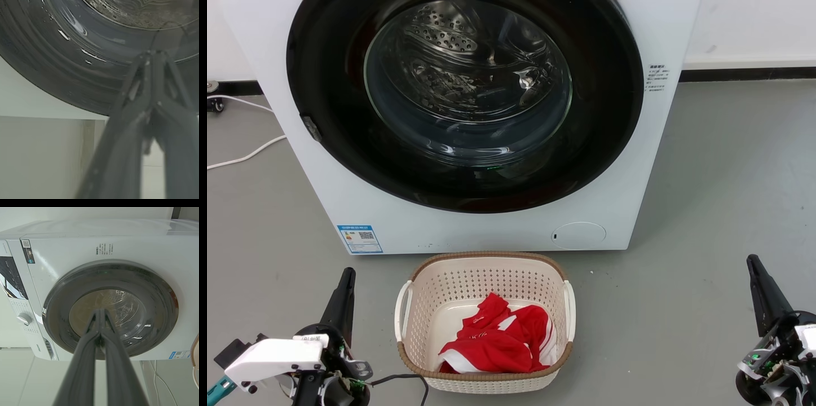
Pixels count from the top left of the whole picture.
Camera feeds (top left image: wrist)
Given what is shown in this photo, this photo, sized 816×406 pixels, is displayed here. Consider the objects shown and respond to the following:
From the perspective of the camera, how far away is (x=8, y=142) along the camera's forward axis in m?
1.087

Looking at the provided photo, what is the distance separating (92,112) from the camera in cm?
55.6

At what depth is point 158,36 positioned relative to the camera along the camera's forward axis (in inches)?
20.08

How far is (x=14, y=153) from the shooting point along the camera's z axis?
3.692ft

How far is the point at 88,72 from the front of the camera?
0.512 metres

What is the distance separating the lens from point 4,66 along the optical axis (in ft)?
1.898

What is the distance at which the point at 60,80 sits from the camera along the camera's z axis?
519 mm

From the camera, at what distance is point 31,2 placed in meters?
0.447

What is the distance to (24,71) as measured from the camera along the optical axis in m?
0.512
